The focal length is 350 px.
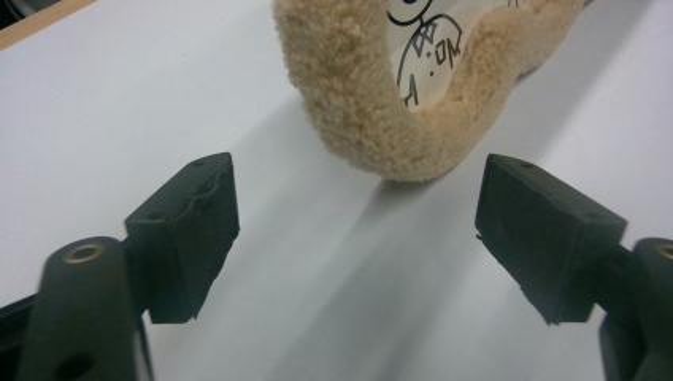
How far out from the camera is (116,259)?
6.9cm

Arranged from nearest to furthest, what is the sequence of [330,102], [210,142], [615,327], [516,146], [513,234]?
1. [615,327]
2. [513,234]
3. [330,102]
4. [516,146]
5. [210,142]

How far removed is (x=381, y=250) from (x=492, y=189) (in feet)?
0.19

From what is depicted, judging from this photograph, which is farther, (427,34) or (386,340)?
(427,34)

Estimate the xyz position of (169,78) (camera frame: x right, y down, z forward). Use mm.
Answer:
(-114, -77, 234)

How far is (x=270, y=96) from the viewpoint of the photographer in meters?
0.21

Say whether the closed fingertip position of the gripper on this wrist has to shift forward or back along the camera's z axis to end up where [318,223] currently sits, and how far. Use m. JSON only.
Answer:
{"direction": "forward", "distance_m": 0.049}

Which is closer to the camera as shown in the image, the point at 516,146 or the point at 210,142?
the point at 516,146

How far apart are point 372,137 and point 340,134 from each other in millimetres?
12

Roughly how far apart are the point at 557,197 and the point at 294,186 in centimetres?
11.5

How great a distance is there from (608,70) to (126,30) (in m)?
0.34

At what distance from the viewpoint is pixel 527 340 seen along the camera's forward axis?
0.12m

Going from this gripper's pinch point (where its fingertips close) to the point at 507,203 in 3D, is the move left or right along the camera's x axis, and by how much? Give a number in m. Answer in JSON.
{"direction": "right", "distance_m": 0.042}

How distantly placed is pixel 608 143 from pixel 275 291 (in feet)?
0.55

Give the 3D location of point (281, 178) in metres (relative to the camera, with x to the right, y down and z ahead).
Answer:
(-0.028, -0.006, 0.174)

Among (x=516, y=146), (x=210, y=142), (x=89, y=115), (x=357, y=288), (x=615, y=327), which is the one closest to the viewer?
(x=615, y=327)

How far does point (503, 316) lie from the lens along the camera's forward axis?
0.12 m

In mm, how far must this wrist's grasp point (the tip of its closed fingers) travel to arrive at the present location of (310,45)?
43

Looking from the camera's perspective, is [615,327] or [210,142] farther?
[210,142]

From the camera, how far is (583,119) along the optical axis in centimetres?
17.3

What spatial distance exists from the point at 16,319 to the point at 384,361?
4.04 inches

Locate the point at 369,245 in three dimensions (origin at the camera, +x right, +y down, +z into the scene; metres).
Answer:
(0.014, 0.023, 0.148)

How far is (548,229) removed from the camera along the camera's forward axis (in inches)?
3.17

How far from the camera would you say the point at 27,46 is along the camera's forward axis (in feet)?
0.93

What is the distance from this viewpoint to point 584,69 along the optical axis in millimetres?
193

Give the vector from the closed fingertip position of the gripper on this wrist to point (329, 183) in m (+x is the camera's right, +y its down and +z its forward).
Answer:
(-0.008, 0.001, 0.061)

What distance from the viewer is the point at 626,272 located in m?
0.07
